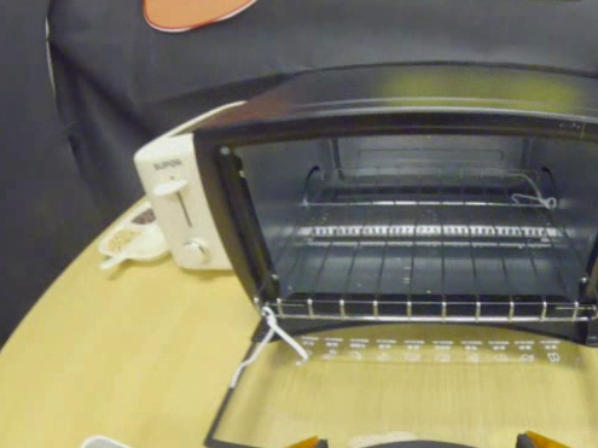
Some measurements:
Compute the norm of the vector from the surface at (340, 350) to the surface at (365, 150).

roughly 29.2 cm

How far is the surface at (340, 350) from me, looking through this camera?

roughly 27.4 cm

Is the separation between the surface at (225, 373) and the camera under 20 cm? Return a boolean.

false

